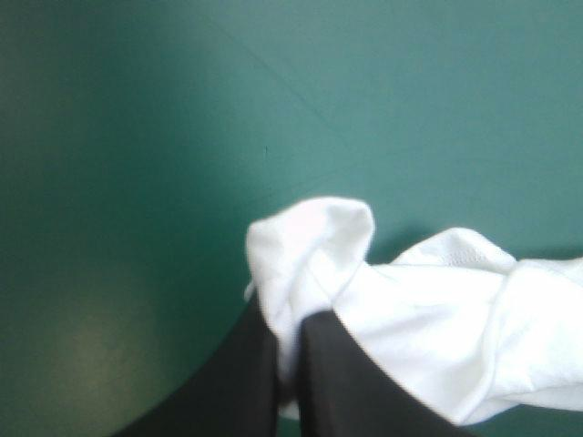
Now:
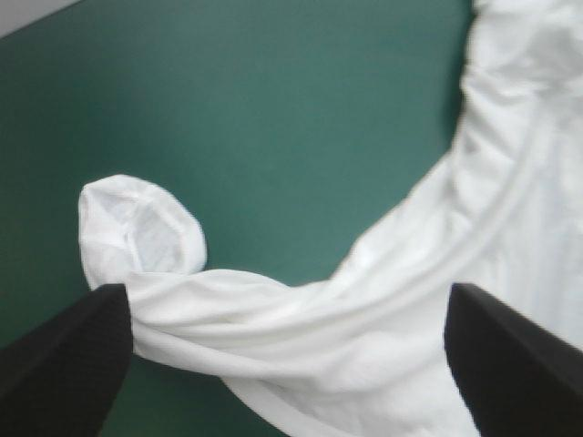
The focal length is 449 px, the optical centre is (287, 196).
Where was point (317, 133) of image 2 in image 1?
out of view
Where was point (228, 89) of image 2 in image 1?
out of view
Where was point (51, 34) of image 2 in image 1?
out of view
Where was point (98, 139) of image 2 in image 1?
out of view
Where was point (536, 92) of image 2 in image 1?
out of view
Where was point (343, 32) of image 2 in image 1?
out of view
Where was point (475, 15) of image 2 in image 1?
out of view
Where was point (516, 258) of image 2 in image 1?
out of view
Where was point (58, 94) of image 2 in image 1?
out of view
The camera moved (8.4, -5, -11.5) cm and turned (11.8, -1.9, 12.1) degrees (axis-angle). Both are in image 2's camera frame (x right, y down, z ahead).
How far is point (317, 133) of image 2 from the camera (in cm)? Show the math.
In image 1: out of view, so can't triangulate
Estimated depth ~ 39.3 cm
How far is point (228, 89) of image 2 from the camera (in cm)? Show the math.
In image 1: out of view, so can't triangulate
Estimated depth ~ 40.3 cm
